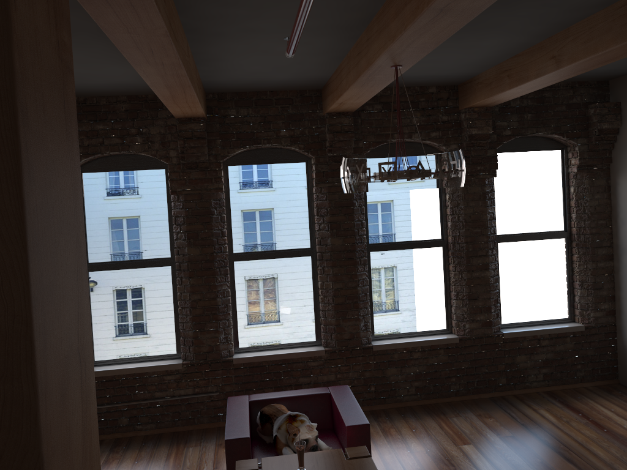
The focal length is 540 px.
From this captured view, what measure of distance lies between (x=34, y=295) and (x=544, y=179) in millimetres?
6205

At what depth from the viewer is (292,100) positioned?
18.2 ft

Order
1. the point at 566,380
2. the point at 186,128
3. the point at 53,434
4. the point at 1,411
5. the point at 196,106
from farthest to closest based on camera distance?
the point at 566,380, the point at 186,128, the point at 196,106, the point at 53,434, the point at 1,411

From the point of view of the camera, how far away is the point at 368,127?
566 cm

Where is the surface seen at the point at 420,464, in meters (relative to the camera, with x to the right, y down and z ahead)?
(0.90, 2.14, 4.56)

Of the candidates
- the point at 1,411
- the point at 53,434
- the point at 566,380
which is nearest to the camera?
the point at 1,411

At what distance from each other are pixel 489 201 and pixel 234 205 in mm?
2761

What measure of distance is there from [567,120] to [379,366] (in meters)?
3.37

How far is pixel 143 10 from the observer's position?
2256mm

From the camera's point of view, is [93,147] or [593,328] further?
[593,328]

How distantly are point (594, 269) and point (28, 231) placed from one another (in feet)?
21.0

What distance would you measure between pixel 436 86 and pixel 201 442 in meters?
4.30

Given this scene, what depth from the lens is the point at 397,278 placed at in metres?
5.94

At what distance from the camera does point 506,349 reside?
5952mm

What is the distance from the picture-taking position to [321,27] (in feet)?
11.5

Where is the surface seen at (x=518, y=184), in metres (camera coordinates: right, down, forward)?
(2.32, -0.29, 6.13)

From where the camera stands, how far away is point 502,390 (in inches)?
234

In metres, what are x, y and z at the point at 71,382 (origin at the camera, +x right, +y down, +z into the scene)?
(-0.40, 0.29, 0.91)

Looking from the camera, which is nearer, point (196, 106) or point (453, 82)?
point (196, 106)

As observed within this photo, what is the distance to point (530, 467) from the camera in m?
4.42

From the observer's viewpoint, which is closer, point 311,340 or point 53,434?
point 53,434

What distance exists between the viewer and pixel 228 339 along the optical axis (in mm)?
5596

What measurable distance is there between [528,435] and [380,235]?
93.5 inches
